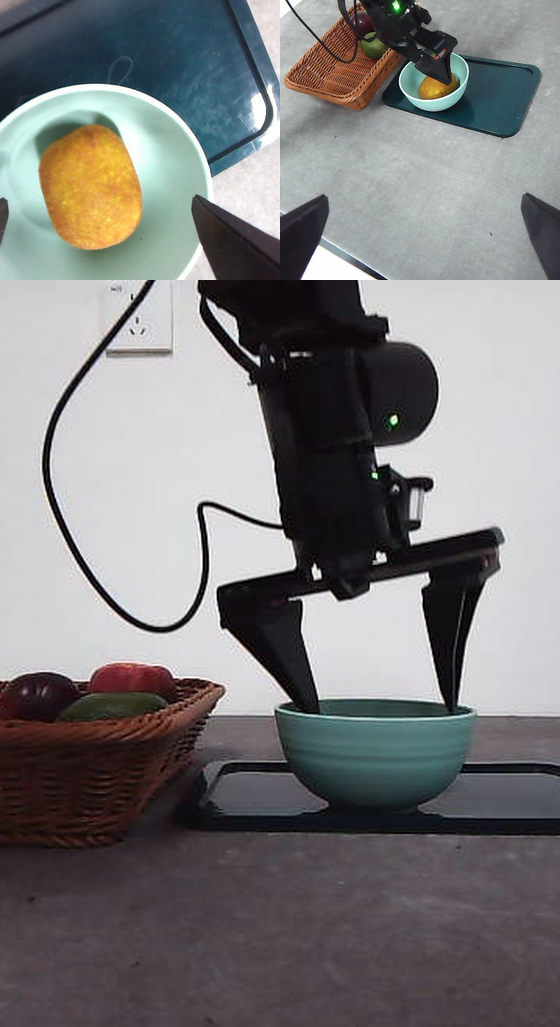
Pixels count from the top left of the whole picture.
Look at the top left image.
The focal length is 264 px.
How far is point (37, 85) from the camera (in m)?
0.177
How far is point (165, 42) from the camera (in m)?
0.185
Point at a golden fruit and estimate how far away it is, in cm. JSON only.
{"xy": [89, 187], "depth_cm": 14.1}
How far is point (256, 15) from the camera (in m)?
0.196
